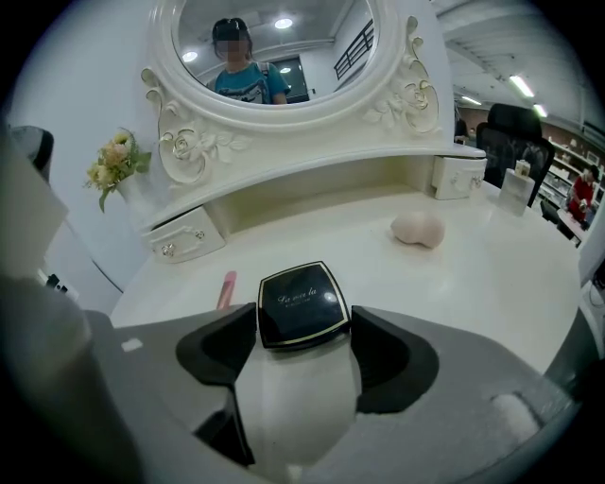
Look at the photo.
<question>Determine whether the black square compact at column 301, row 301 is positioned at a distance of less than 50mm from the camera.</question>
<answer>No</answer>
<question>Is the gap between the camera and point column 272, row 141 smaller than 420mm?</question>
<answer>Yes</answer>
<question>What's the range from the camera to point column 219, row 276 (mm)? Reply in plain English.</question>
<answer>Relative to the camera, point column 219, row 276 sits at a depth of 171mm.</answer>
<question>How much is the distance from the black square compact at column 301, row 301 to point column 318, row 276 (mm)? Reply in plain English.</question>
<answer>The actual distance between the black square compact at column 301, row 301 and point column 318, row 276 is close to 26mm.</answer>
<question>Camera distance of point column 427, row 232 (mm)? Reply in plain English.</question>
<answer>The distance between the camera and point column 427, row 232 comes out to 120mm.</answer>
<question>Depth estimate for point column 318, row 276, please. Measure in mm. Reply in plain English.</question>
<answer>From the lens, point column 318, row 276 is about 118mm away.</answer>
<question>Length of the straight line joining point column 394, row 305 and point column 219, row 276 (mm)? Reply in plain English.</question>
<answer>Point column 219, row 276 lies at a distance from point column 394, row 305 of about 199mm.</answer>
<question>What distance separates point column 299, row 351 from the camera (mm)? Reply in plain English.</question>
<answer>As far as I can tell, point column 299, row 351 is 90mm from the camera.</answer>
